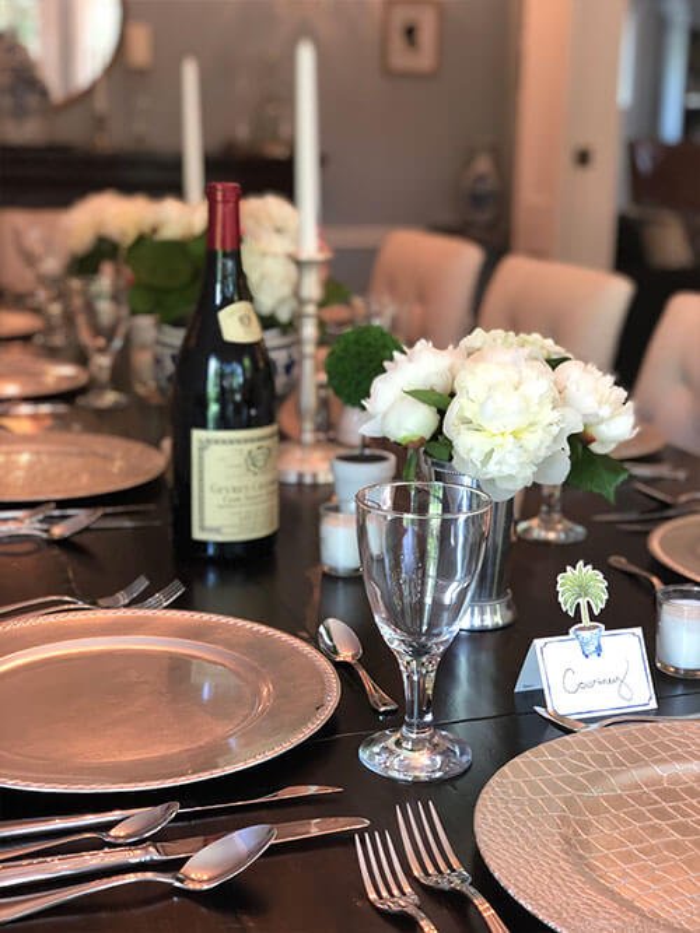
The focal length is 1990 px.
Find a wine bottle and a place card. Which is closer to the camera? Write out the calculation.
Wine bottle: at (223, 409), depth ~ 161.7 cm
Place card: at (591, 674), depth ~ 131.1 cm
Depths: 131.1 < 161.7
Closer: place card
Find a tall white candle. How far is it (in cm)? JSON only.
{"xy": [305, 146], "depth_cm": 186.0}
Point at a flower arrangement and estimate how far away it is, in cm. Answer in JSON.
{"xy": [503, 413], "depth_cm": 130.6}
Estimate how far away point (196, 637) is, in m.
1.370
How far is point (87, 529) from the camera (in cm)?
168.0
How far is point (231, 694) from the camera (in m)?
1.290
